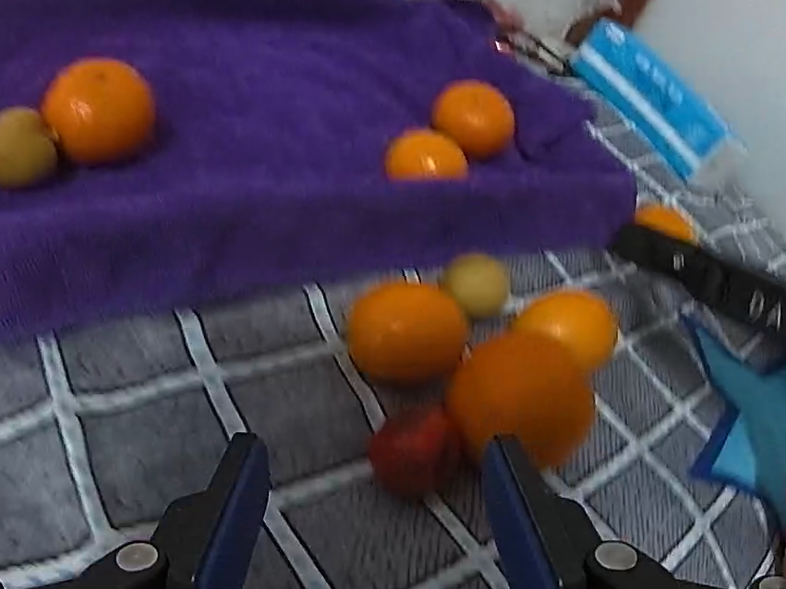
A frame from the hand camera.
Determine the distance from the small yellow-green fruit at [17, 148] to the purple towel at [284, 90].
~0.146 metres
Which has more distance from the camera: the purple towel or the small red fruit at [417, 448]?
the purple towel
Planning a pinch grasp on the small red fruit at [417, 448]: how wide is it?
~0.024 metres
